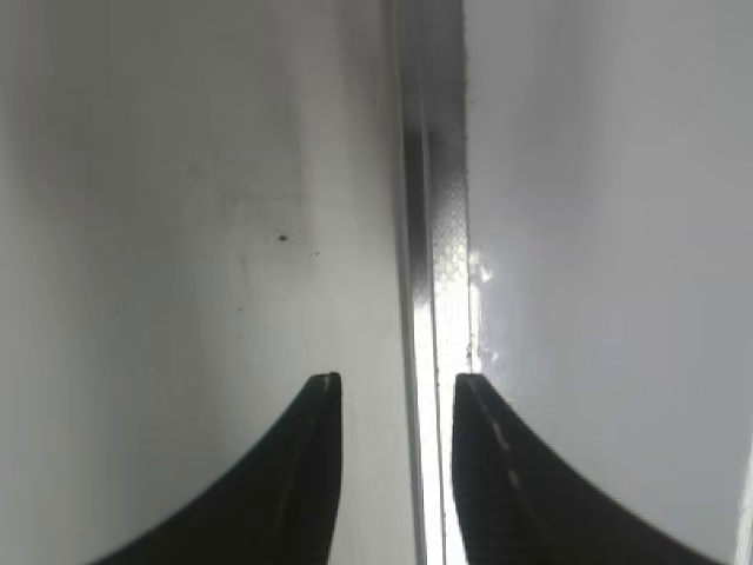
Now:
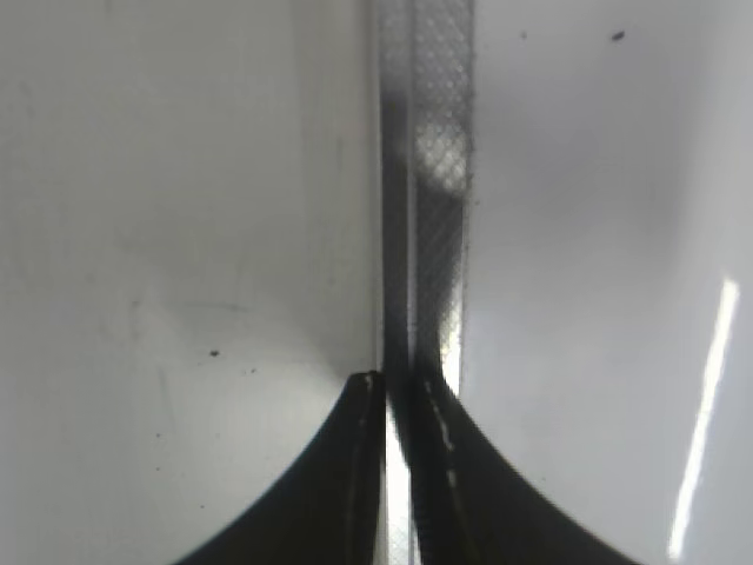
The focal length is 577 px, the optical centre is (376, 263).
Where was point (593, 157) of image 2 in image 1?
[567, 68]
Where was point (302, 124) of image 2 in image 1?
[346, 52]
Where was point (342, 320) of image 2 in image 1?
[380, 209]
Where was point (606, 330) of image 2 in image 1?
[588, 212]
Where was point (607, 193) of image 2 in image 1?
[581, 97]
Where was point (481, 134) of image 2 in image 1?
[480, 54]
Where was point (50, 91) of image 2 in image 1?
[170, 33]
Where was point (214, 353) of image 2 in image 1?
[283, 237]
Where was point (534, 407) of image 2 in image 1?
[534, 280]
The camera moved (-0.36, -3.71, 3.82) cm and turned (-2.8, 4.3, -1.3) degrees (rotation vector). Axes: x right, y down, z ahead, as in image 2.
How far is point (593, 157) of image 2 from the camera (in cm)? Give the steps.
Same point in image 1: (567, 68)
Lens distortion: small
With the camera's turn undone = (567, 68) rotated by (2.8, -4.3, 1.3) degrees = (528, 45)
Disparity in y = 45 − 157 = -112 px
Pixels from centre = 45 − 263 = -218 px
Depth = (focal length × move down − pixels from centre × move ahead) ÷ disparity = (577 × (-3.71) − (-218) × 3.82) ÷ (-112) = (-2140.67 − (-832.76)) ÷ (-112) = -1307.91 ÷ (-112) = 11.7 cm
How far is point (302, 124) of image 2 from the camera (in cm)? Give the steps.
Same point in image 1: (346, 52)
Lens distortion: small
With the camera's turn undone = (346, 52) rotated by (2.8, -4.3, 1.3) degrees = (307, 17)
Disparity in y = 17 − 124 = -107 px
Pixels from centre = 17 − 263 = -246 px
Depth = (focal length × move down − pixels from centre × move ahead) ÷ disparity = (577 × (-3.71) − (-246) × 3.82) ÷ (-107) = (-2140.67 − (-939.72)) ÷ (-107) = -1200.95 ÷ (-107) = 11.2 cm
